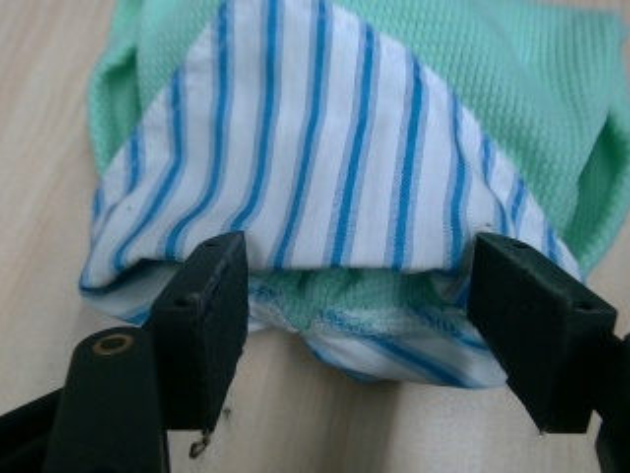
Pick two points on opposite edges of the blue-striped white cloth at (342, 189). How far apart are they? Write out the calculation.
Actual span: about 11.8 cm
Edge pixels: (131, 138), (561, 243)
Apparent span = sqrt((561 - 131)^2 + (243 - 138)^2) = 443 px
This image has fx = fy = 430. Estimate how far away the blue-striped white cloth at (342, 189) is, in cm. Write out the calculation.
Depth = focal length * actual span / apparent span = 430 * 11.8 / 443 = 11.5 cm
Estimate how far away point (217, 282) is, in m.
0.075
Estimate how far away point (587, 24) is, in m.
0.134
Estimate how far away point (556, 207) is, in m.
0.123
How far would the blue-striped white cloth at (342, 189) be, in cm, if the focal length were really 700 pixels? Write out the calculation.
Depth = focal length * actual span / apparent span = 700 * 11.8 / 443 = 18.6 cm
